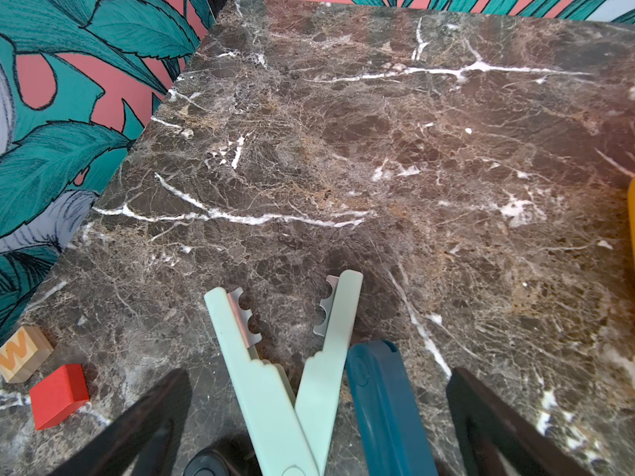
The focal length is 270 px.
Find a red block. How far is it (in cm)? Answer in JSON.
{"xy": [59, 395], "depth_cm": 19.9}
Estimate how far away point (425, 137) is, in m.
0.263
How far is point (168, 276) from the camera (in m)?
0.242
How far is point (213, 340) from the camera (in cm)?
21.5
